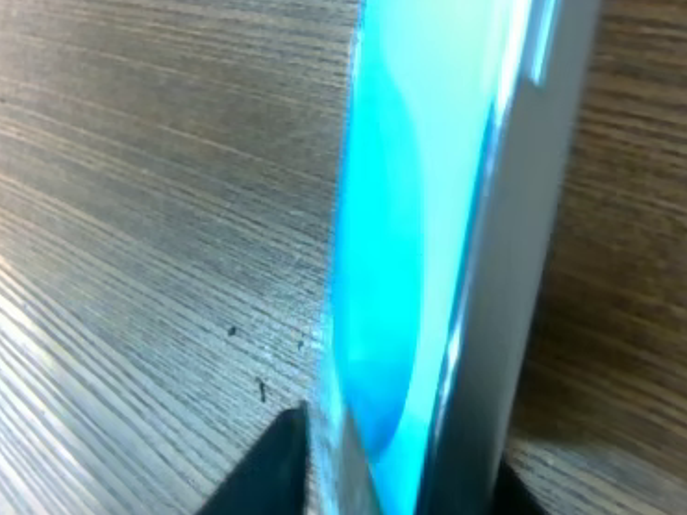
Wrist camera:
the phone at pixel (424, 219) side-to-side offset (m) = 0.007 right
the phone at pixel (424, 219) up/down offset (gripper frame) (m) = 0.037 up
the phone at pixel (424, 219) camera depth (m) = 0.082
